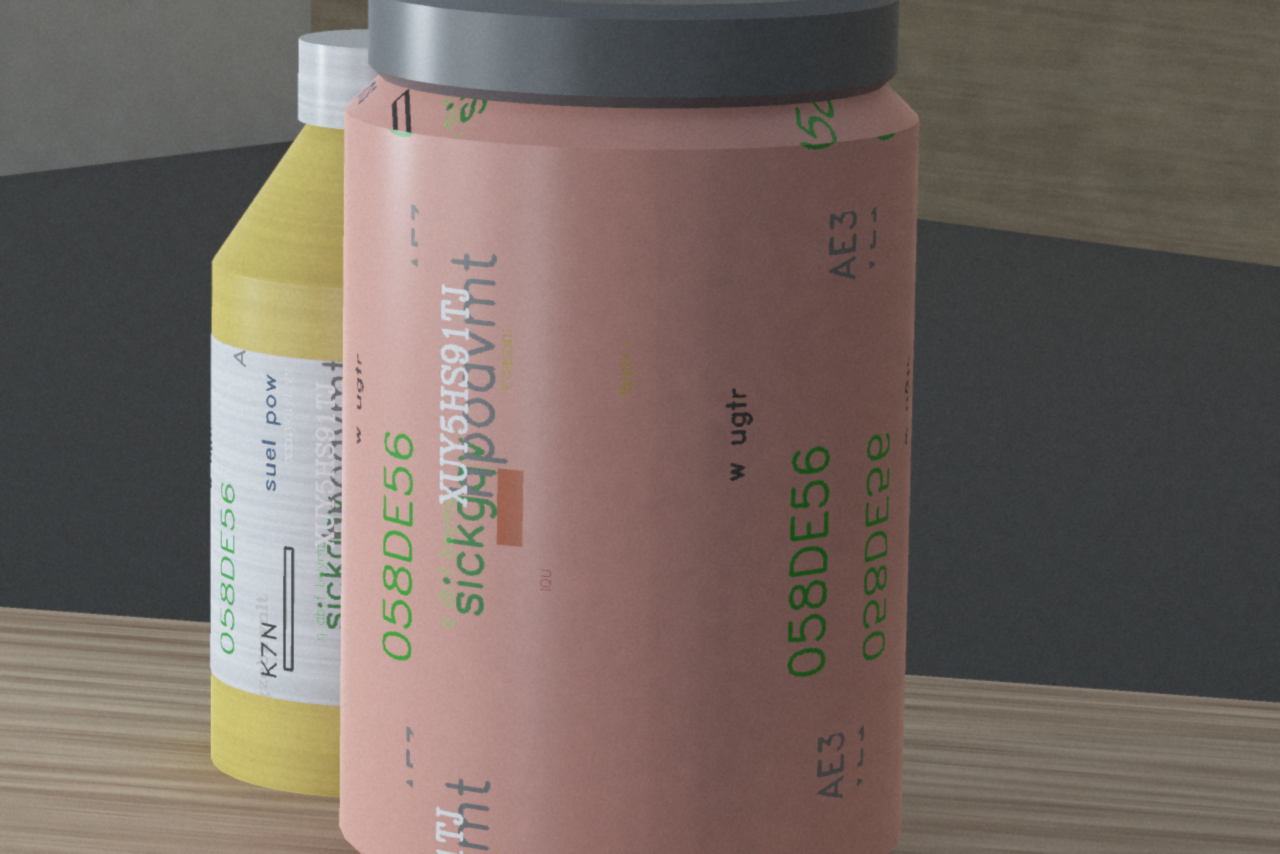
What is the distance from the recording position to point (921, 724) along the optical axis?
0.932 m

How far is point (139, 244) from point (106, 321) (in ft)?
1.194

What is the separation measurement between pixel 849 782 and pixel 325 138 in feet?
0.470

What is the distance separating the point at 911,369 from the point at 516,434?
67 millimetres

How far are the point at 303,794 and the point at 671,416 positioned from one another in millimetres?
126

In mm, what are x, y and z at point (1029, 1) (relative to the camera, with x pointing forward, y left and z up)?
(4237, -301, 328)

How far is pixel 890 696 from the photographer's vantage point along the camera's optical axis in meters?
0.818

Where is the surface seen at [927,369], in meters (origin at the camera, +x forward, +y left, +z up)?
(3.633, -0.190, 0.038)

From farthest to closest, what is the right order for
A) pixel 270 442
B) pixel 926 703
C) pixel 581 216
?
1. pixel 926 703
2. pixel 270 442
3. pixel 581 216

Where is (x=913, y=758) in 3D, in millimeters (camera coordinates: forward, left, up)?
(908, -45, -55)

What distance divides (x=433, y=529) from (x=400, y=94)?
0.063 metres

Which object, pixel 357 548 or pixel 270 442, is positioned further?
pixel 270 442

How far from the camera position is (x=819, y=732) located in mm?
802

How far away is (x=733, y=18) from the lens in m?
0.778

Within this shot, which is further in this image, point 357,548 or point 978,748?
point 978,748

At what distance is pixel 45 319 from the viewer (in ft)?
12.389

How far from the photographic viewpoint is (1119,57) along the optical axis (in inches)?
164.88

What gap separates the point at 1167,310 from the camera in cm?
389.8

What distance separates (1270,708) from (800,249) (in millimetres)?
198

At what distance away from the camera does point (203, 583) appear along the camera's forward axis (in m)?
2.922

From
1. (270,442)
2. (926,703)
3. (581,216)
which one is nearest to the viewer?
(581,216)

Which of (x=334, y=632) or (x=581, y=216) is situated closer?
(x=581, y=216)

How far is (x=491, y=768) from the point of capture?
2.610ft
